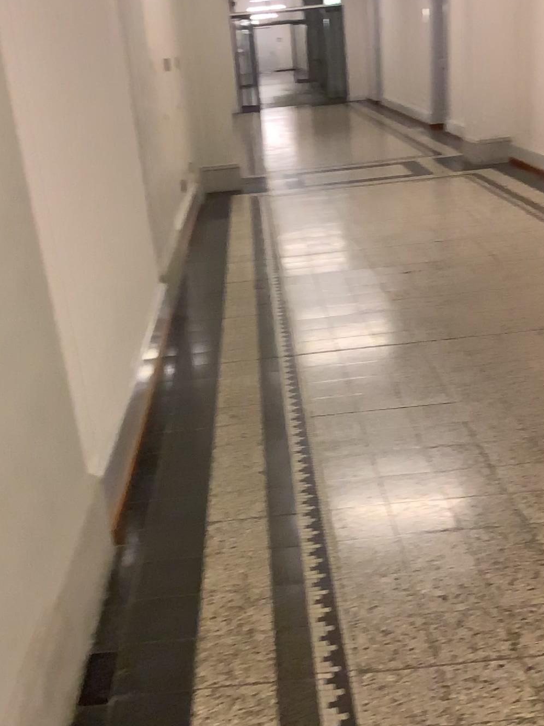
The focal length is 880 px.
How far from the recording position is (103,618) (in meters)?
2.39

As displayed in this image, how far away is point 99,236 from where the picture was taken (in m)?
3.35

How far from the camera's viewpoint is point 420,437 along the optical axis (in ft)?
10.9

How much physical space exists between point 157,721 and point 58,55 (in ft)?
6.62

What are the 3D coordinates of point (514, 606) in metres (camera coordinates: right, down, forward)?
(0.65, 0.65, 2.31)

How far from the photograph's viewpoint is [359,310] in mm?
4877

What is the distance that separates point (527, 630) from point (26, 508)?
1278 mm

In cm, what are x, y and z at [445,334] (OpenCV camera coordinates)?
(87, -14, 438)

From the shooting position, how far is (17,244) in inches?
84.4

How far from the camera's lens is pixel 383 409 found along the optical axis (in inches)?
142

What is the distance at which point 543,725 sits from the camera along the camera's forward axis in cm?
190

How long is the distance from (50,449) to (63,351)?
1.13 feet

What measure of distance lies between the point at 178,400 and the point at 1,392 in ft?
6.80

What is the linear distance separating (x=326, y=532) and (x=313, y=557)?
0.14 metres

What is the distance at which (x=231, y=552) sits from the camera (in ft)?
8.81

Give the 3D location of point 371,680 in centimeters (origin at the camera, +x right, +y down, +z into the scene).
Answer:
(24, 76, 209)

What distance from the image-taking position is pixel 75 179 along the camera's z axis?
3.02 m
